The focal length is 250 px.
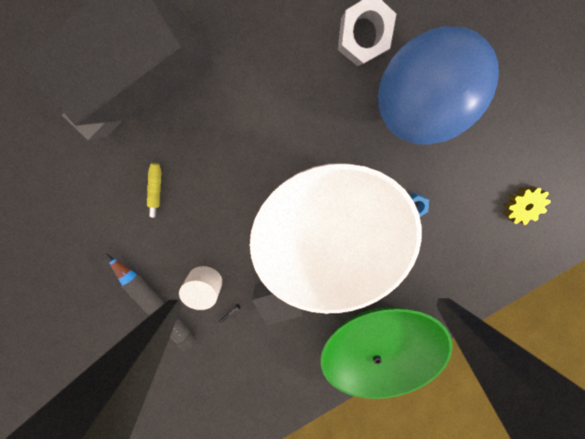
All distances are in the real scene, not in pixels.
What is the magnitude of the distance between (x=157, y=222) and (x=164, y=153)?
0.07 metres

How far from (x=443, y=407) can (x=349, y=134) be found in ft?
1.95

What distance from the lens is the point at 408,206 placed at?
18.4cm

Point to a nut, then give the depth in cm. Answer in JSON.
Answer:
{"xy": [422, 203], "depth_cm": 22.7}

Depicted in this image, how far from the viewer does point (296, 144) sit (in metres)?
0.21

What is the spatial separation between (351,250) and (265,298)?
0.10 meters

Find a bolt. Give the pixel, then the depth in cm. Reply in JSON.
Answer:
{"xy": [230, 312], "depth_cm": 28.0}

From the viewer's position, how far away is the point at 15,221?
0.776ft

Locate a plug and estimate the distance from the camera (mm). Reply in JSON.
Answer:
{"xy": [154, 188], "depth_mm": 215}

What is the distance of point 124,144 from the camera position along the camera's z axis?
0.21 meters

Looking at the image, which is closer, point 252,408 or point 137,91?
point 137,91

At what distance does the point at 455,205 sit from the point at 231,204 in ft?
0.68

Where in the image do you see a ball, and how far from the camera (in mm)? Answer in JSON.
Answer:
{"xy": [438, 85], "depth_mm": 137}

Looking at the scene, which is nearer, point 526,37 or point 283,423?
point 526,37

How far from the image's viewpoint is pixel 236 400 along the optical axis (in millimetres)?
354

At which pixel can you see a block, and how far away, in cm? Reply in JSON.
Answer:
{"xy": [272, 305], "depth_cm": 25.2}

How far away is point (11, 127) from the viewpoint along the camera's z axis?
0.20 m

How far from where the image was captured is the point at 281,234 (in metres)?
0.23

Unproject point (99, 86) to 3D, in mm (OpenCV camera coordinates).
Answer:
(-103, -71, 136)

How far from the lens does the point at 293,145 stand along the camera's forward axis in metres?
0.21

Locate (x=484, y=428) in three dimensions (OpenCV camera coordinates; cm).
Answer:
(33.8, 36.7, 44.6)

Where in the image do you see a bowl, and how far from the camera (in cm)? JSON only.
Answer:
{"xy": [335, 238], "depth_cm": 24.3}

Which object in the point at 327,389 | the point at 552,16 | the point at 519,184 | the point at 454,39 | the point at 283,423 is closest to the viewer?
the point at 454,39
